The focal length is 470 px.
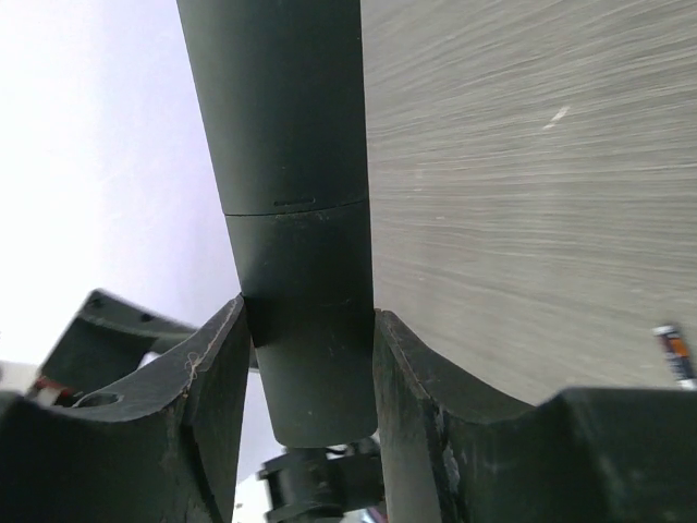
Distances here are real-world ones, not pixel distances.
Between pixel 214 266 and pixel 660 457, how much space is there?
0.78 metres

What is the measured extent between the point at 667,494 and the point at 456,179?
1.528 feet

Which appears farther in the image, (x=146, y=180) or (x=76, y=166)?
(x=146, y=180)

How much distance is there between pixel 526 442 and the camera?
0.05 m

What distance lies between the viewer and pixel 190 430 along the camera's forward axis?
0.08 meters

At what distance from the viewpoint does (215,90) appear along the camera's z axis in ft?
0.34

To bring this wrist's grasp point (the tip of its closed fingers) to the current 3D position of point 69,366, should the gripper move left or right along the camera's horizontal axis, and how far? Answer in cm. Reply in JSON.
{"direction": "left", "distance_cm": 15.5}

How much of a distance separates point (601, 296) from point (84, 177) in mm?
668

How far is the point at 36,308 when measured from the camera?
664 mm

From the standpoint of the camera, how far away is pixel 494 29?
0.43 meters

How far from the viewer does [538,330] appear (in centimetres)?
38.8

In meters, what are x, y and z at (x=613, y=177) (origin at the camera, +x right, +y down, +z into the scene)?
(0.182, -0.058, 0.333)

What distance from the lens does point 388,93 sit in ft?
1.96

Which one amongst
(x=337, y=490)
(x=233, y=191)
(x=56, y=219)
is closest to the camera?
(x=233, y=191)

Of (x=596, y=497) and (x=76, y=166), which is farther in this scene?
(x=76, y=166)

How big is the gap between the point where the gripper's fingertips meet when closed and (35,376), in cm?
22.5

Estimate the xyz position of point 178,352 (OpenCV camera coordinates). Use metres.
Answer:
(-0.037, 0.020, 0.099)

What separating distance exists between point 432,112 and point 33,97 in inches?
21.20

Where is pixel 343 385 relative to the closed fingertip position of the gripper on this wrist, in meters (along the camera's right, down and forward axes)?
(0.010, 0.022, 0.002)

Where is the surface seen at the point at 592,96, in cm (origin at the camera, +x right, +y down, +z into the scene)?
(17.6, -11.9, 34.8)

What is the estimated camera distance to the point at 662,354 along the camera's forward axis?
30.2cm

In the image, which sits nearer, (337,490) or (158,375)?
(158,375)

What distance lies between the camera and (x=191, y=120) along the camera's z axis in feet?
2.36

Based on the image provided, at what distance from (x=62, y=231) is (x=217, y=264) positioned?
233 mm

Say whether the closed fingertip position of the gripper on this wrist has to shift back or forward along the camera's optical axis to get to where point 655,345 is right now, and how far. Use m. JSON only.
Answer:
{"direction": "forward", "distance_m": 0.158}

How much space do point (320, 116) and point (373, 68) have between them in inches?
22.53

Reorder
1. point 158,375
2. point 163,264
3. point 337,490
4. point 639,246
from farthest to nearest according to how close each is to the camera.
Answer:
1. point 163,264
2. point 337,490
3. point 639,246
4. point 158,375
